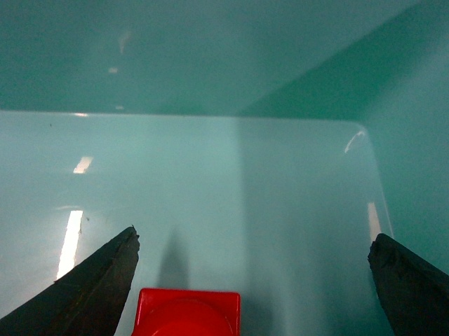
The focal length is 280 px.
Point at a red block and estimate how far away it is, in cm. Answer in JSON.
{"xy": [188, 312], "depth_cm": 7.9}
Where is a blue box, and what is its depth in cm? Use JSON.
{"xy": [211, 176], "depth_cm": 13.8}
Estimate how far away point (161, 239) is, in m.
0.125
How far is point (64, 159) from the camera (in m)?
0.136
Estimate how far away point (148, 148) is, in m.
0.141
